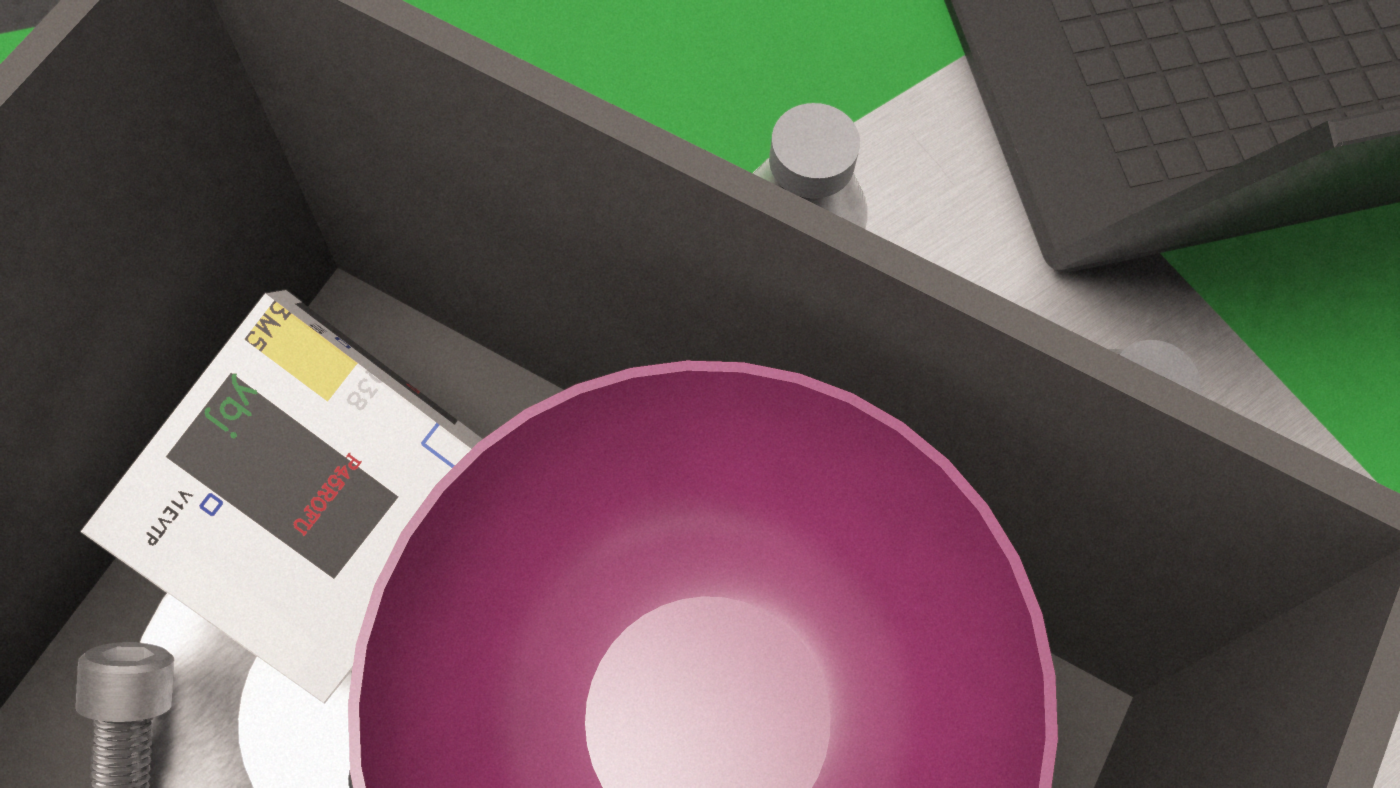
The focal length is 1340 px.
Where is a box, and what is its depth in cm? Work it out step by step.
Location: (282, 490)
Opposite edges: (203, 618), (389, 369)
Size in the image = sqrt((389 - 203)^2 + (618 - 369)^2) = 311 px
Real size ≈ 10.6 cm
Distance = focal length * real size / size in the image = 1340 * 10.6 / 311 = 45.7 cm
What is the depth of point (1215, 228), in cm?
56.3
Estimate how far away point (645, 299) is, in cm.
45.2
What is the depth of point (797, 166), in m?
0.451
